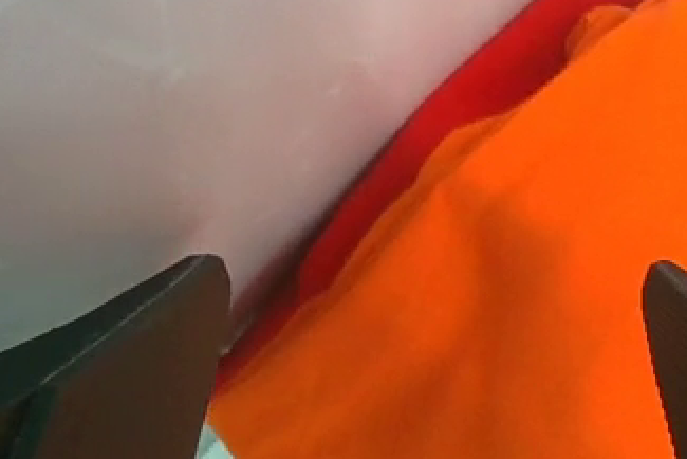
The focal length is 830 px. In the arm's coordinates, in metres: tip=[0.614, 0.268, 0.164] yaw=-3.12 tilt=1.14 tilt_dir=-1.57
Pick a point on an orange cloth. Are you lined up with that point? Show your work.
Orange cloth: pixel (455, 415)
Going straight down, the gripper lands at: (421, 312)
Gap right in the picture ≈ 0.008 m
Gap up in the picture ≈ -0.024 m
Picture right, in the arm's axes = (cos(yaw), sin(yaw)) = (cos(-3.12), sin(-3.12)) = (-1.000, -0.022)
Picture up, in the arm's axes = (-sin(yaw), cos(yaw)) = (0.022, -1.000)
Move = gap right * picture right + gap up * picture up = 0.008 * (-1.000, -0.022) + (-0.024) * (0.022, -1.000) = (-0.009, 0.024) m
New position = tip + move = (0.614, 0.268) + (-0.009, 0.024) = (0.605, 0.292) m
Length of the move = sqrt((-0.009)^2 + 0.024^2) = 0.026 m
Lined up (within 0.02 m)? 0.026 >= 0.02, so no
